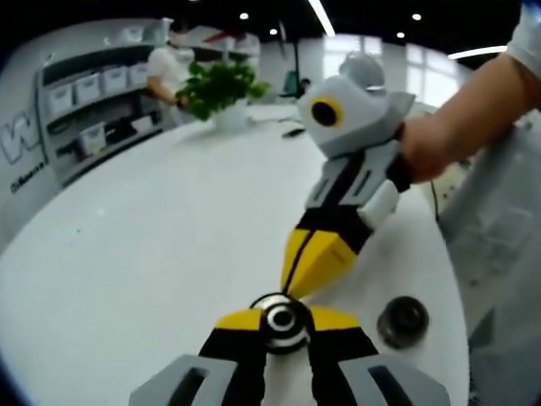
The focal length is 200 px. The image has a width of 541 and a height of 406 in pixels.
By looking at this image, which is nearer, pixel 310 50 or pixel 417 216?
pixel 417 216

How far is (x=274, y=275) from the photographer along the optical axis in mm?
181

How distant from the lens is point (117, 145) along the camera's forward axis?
1575 mm

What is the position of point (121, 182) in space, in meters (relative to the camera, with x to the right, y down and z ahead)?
(-0.417, -0.064, 0.455)

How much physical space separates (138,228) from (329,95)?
0.304 metres

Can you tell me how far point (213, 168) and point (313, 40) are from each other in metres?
4.922

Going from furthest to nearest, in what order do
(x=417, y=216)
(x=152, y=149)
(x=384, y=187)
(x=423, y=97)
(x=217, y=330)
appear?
1. (x=423, y=97)
2. (x=152, y=149)
3. (x=417, y=216)
4. (x=384, y=187)
5. (x=217, y=330)

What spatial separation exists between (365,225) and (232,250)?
145 millimetres

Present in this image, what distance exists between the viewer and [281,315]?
0.115 meters

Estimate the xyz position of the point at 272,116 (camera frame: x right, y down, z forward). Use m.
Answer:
(0.005, -0.451, 0.994)

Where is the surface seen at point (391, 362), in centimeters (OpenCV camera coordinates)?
(4.0, 5.4, 4.4)

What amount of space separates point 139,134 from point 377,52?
4.732 metres

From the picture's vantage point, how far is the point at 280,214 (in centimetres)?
26.5

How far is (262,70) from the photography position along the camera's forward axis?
398.1 centimetres

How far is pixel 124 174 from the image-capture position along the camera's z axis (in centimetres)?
50.6

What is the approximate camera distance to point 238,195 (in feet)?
1.036

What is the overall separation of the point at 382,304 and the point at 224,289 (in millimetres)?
142

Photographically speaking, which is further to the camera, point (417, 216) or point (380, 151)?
point (417, 216)

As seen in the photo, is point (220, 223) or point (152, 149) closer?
point (220, 223)

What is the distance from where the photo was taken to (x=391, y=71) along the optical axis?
3.199 meters

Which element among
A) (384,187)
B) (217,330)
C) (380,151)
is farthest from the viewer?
(380,151)

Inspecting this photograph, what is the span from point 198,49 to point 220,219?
3117mm

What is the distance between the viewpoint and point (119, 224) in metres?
0.278
